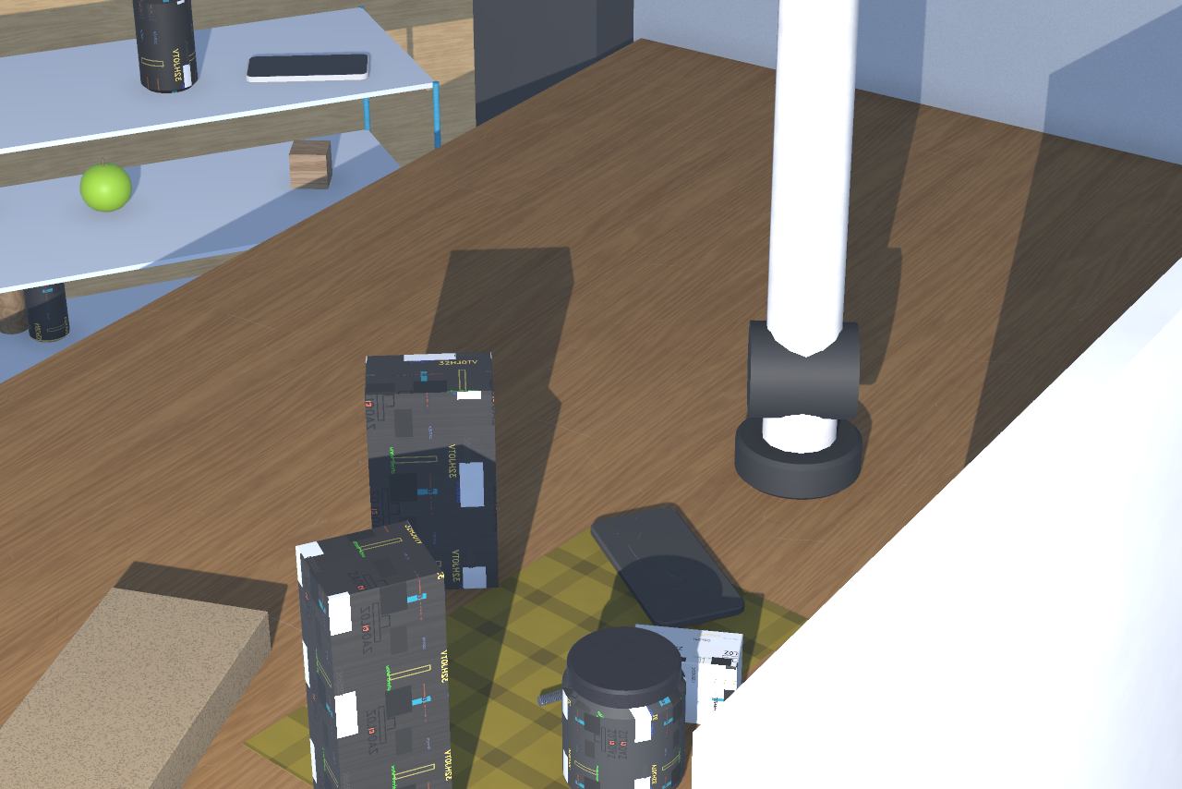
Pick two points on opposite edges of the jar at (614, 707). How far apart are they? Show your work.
Actual size ~ 8.4 cm
Endpoints: (562, 707), (684, 707)
Size in pixels = 684 - 562 = 122 px
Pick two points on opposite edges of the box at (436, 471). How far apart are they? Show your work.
Actual size ~ 9.7 cm
Endpoints: (370, 474), (495, 469)
Size in pixels = sqrt((495 - 370)**2 + (474 - 469)**2) = 125 px
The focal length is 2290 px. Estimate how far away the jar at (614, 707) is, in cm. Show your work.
Depth = focal length * actual size / size in pixels = 2290 * 8.4 / 122 = 157.7 cm
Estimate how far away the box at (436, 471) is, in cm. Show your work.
Depth = focal length * actual size / size in pixels = 2290 * 9.7 / 125 = 177.7 cm
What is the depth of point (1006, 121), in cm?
267.4
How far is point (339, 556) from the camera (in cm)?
147.4
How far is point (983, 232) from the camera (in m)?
2.416
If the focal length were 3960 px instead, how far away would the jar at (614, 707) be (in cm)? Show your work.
Depth = focal length * actual size / size in pixels = 3960 * 8.4 / 122 = 272.7 cm
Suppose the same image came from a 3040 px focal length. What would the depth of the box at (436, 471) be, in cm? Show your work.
Depth = focal length * actual size / size in pixels = 3040 * 9.7 / 125 = 235.9 cm
